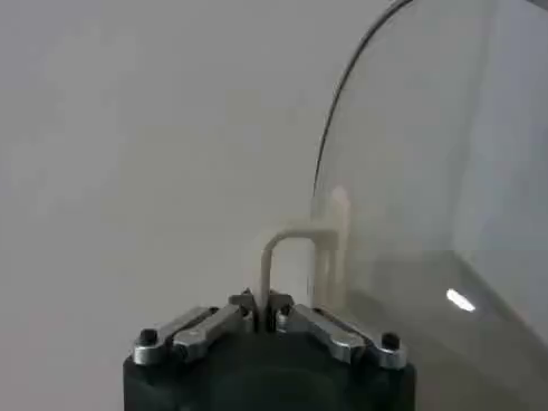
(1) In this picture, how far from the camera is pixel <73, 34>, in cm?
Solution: about 50.9cm
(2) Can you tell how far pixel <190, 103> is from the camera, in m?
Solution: about 0.541m
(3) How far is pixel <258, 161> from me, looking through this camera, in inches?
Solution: about 22.4in
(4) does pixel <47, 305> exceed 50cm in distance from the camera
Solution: yes
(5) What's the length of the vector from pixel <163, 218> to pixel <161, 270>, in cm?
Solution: about 10.2cm
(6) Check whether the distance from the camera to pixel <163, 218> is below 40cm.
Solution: no
